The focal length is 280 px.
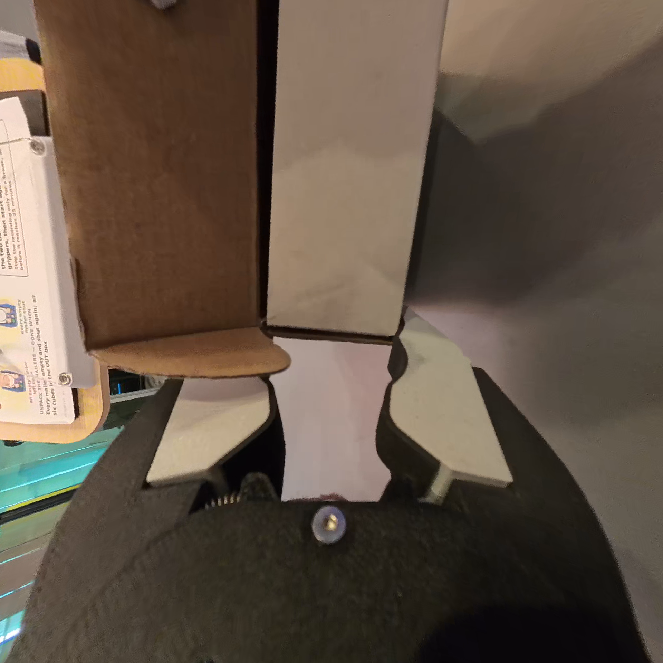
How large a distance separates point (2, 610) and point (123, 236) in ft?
15.12

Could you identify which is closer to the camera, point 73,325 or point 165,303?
point 165,303

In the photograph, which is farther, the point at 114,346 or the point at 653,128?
the point at 653,128

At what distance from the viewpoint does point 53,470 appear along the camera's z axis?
378.2 centimetres

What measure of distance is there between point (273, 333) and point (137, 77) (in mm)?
77

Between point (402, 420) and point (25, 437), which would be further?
point (25, 437)

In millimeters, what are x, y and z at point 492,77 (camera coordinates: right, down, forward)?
(78, -124, 136)

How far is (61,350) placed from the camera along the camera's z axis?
0.24 m

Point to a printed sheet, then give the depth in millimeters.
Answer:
(28,287), 252 millimeters

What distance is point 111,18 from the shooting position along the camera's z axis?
6.4cm

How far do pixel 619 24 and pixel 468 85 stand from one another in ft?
0.18

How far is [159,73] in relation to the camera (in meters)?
0.07

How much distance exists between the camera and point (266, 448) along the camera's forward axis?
0.07 metres

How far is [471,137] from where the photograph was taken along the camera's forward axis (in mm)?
145

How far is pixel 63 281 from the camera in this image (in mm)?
237

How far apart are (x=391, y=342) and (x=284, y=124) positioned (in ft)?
0.27

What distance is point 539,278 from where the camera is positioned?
5.02 inches

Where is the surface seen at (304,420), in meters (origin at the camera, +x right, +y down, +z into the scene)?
(-0.028, 0.091, 0.284)

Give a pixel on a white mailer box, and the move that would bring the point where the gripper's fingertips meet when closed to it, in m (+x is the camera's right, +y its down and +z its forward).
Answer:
(344, 179), offset (0.004, -0.038, -0.053)
